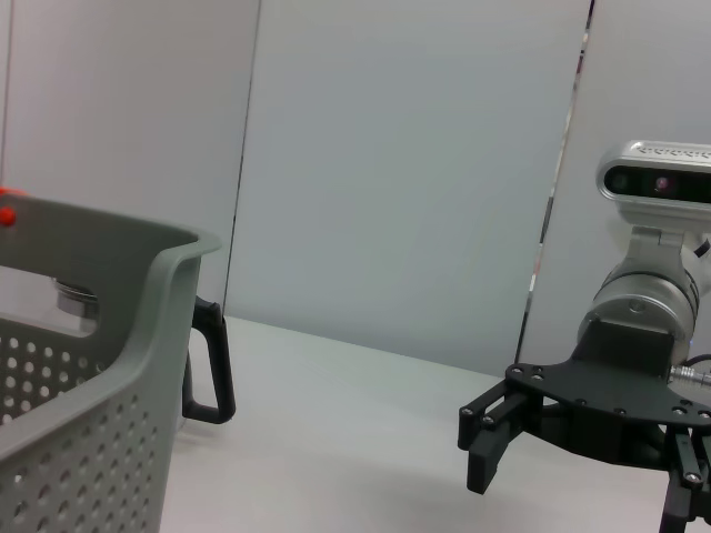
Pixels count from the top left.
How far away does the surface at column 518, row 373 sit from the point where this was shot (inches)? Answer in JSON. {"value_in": 14.5}
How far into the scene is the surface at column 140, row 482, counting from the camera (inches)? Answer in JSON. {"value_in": 10.3}
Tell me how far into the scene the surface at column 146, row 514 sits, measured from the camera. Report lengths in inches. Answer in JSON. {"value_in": 10.8}
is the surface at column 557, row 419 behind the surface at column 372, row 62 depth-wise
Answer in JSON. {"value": false}
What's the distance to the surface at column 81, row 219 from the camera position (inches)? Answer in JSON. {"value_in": 12.7}
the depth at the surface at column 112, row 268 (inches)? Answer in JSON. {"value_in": 12.5}
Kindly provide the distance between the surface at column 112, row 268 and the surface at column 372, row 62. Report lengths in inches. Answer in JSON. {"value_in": 22.8}
